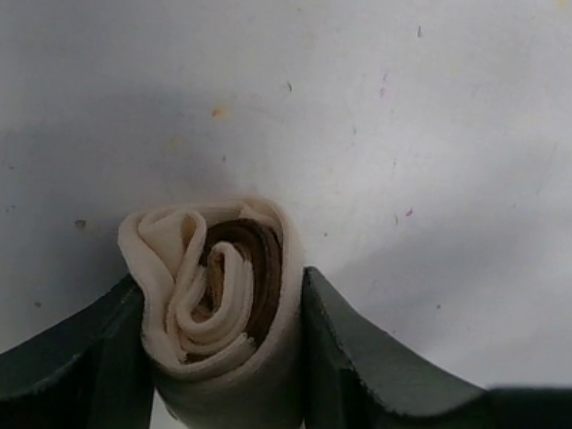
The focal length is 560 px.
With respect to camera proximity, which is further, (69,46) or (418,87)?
(418,87)

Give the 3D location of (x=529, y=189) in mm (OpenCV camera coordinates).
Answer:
(110, -11, 258)

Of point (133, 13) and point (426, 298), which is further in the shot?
point (426, 298)

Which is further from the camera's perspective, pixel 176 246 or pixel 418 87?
pixel 418 87

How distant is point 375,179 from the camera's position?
0.623 feet

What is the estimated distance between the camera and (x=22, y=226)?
0.403 ft

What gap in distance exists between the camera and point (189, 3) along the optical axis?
0.123 m

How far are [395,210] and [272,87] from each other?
7.8cm

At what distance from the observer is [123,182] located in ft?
0.438

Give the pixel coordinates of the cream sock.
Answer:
[192,263]

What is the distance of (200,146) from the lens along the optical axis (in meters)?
0.142

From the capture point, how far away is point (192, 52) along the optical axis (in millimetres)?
129

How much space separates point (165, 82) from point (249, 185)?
41mm

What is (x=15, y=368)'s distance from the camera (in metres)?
0.077

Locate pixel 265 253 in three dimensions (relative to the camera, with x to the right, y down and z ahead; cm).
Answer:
(-0.5, 1.0, 14.0)

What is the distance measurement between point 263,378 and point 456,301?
0.166 metres

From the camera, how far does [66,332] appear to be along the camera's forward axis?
9.3 cm

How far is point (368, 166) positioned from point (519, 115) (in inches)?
3.18
